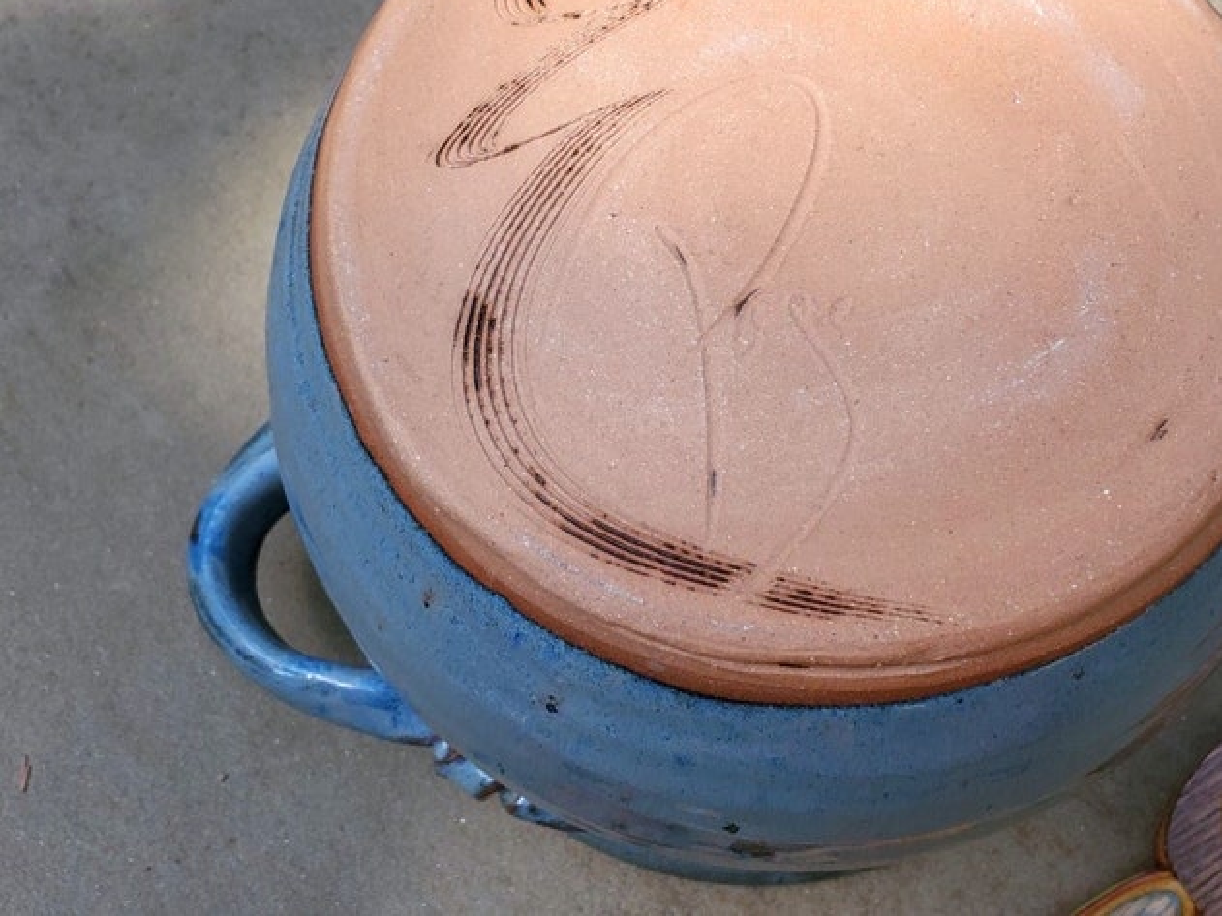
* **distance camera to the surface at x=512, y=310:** 49.9 centimetres
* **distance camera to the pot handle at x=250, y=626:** 59.7 centimetres
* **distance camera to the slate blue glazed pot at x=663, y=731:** 48.8 centimetres
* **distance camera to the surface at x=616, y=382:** 48.9 centimetres
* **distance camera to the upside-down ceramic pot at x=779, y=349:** 49.0 centimetres
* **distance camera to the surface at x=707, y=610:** 47.5 centimetres
